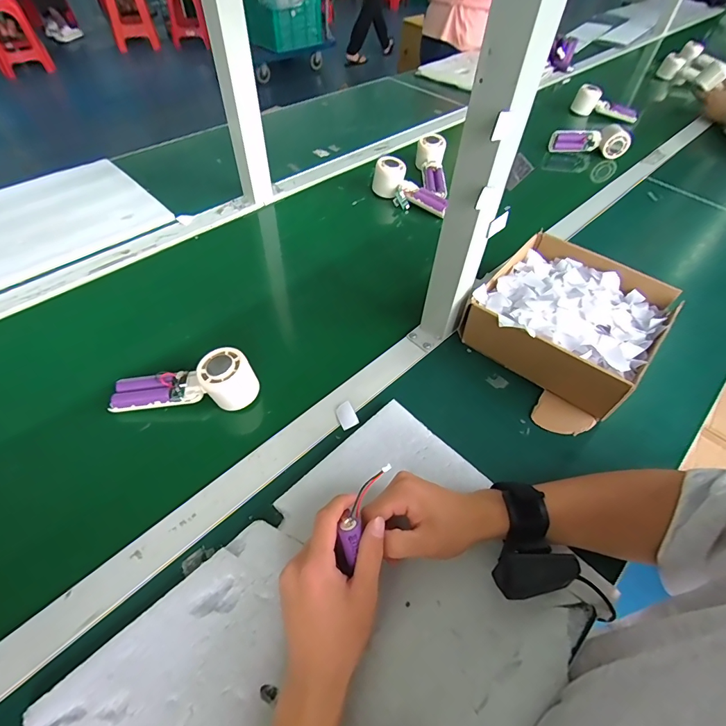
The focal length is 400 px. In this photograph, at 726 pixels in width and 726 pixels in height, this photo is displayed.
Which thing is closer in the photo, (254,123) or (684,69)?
(254,123)

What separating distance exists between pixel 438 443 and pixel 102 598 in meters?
0.346

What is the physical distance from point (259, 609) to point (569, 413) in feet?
1.298

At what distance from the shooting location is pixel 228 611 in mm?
337

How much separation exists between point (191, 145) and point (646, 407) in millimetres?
905

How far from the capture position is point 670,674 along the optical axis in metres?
0.218

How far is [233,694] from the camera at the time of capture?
0.997 feet

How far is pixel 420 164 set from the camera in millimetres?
829

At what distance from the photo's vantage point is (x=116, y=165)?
2.562ft

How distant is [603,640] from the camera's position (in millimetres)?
324

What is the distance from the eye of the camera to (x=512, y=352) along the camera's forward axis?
494 mm

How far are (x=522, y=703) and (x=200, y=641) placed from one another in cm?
25.9

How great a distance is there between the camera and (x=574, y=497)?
0.364m

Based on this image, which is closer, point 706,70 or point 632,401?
point 632,401

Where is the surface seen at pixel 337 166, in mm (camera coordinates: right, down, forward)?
(-53, -409, 822)

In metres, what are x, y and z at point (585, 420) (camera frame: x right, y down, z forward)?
(0.265, 0.069, 0.470)

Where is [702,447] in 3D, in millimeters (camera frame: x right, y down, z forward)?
(813, 202, 948)

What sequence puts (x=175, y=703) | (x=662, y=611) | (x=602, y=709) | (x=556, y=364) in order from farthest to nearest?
(x=556, y=364) > (x=662, y=611) > (x=175, y=703) > (x=602, y=709)

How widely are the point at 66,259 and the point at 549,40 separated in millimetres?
696

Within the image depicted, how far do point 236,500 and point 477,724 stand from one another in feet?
0.904

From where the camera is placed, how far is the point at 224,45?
544mm

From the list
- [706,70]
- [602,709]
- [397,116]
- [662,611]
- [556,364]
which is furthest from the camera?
[706,70]

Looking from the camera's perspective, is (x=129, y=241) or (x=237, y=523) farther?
(x=129, y=241)
